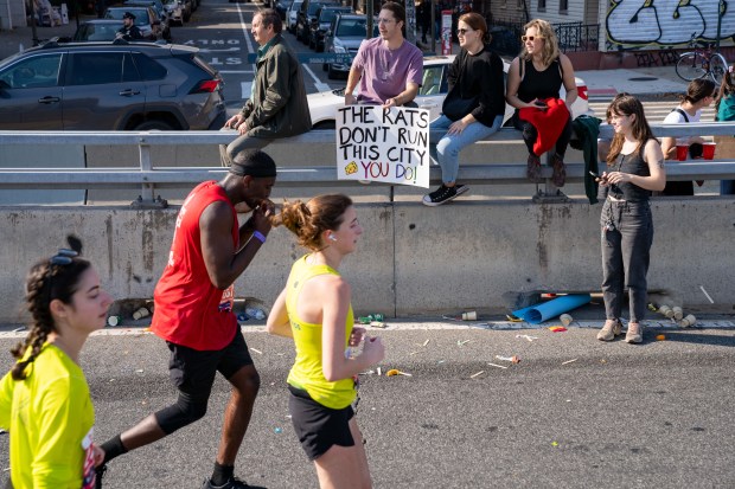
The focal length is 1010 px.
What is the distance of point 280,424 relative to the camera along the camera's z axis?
5.83 m

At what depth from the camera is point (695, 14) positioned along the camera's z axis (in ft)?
94.0

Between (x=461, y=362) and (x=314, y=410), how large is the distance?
117 inches

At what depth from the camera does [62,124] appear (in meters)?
14.8

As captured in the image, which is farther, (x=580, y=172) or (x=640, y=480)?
(x=580, y=172)

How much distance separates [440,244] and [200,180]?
1.91 meters

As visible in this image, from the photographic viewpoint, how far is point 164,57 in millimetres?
14867

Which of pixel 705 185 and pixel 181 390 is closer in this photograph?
pixel 181 390

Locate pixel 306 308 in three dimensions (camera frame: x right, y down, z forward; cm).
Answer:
(-24, 25, 391)

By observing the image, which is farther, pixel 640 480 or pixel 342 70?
pixel 342 70

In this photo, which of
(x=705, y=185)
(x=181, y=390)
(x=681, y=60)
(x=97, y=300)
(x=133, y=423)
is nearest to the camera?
(x=97, y=300)

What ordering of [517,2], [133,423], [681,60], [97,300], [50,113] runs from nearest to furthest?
1. [97,300]
2. [133,423]
3. [50,113]
4. [681,60]
5. [517,2]

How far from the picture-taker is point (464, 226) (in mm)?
7816

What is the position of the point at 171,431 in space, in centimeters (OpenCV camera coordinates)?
(-94, 90, 485)

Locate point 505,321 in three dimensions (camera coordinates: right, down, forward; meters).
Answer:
(1.06, 0.59, 7.71)

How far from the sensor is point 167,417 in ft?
15.8

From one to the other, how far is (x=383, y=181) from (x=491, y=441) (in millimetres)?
2679

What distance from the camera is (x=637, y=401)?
611cm

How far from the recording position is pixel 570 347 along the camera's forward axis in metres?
7.09

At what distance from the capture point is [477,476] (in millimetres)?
5180

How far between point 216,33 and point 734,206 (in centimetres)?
4012

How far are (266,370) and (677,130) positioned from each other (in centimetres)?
360

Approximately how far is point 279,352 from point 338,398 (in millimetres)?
3111
